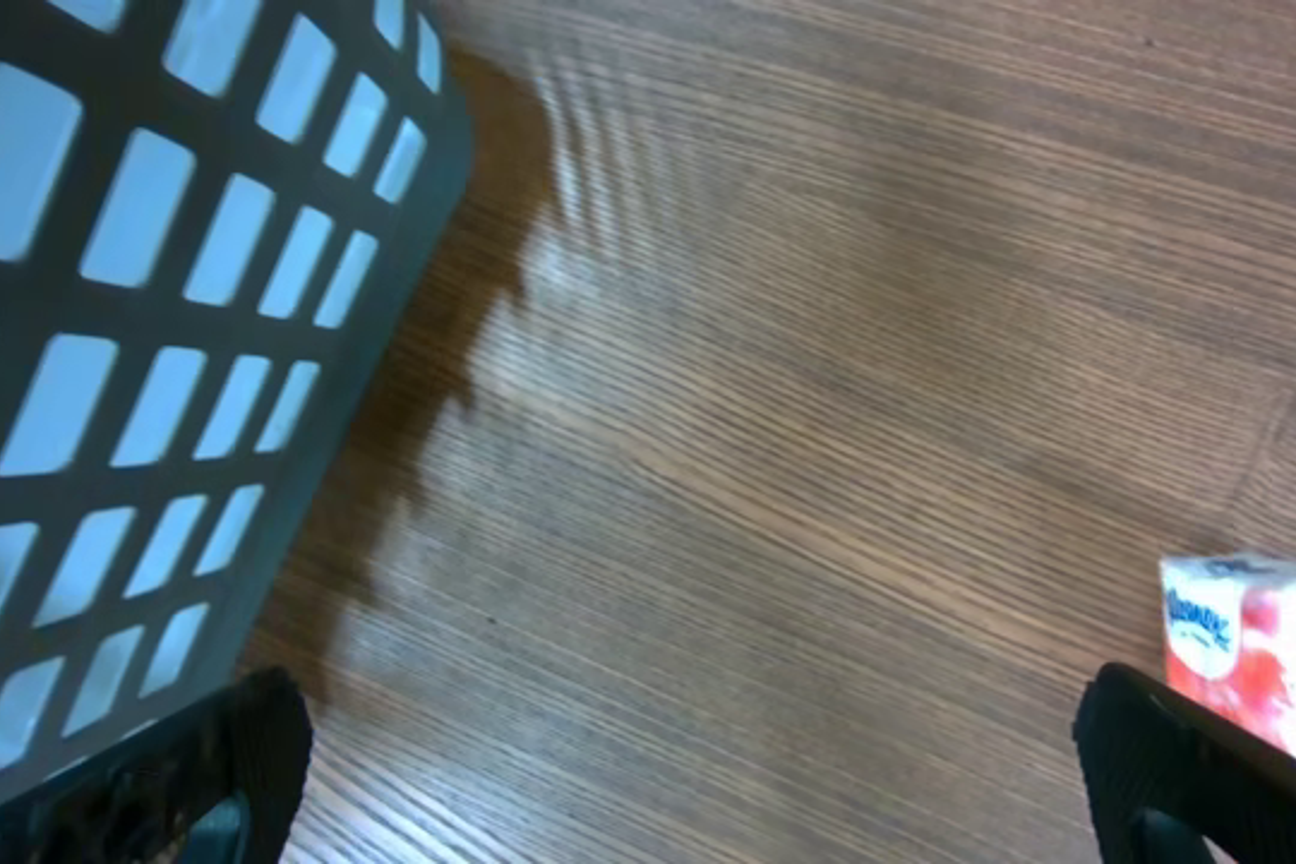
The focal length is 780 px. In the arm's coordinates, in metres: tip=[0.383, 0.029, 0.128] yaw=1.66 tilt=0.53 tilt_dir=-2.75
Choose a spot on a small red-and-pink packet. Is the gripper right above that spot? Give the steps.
Small red-and-pink packet: at (1290, 634)
Where the gripper would land: (773, 571)
Offset right in the image ~ 0.112 m
Offset up in the image ~ -0.003 m
Image right, in the arm's axes = (cos(yaw), sin(yaw)) = (cos(1.66), sin(1.66)) = (-0.089, 0.996)
Image up, in the arm's axes = (-sin(yaw), cos(yaw)) = (-0.996, -0.089)
Move = offset right * image right + offset up * image up = 0.112 * (-0.089, 0.996) + (-0.003) * (-0.996, -0.089) = (-0.007, 0.112) m
Target = tip + move = (0.383, 0.029) + (-0.007, 0.112) = (0.376, 0.141) m
Distance to move = sqrt((-0.007)**2 + 0.112**2) = 0.112 m
Lined up (within 0.02 m)? 0.112 >= 0.02, so no
